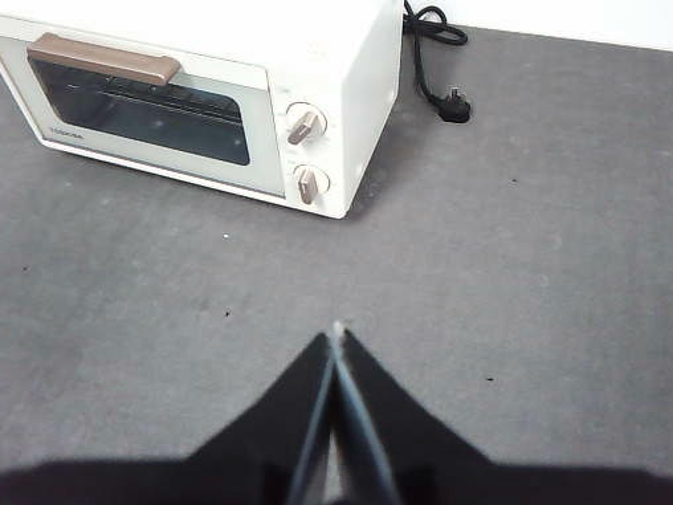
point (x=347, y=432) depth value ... 10.7 cm
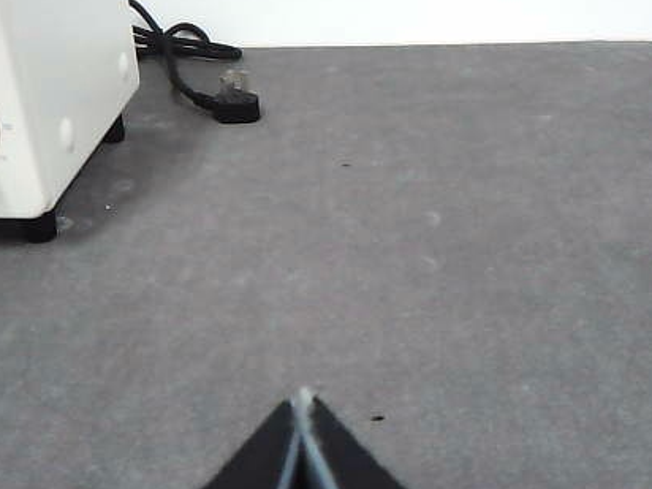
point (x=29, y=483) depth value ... 25.7 cm
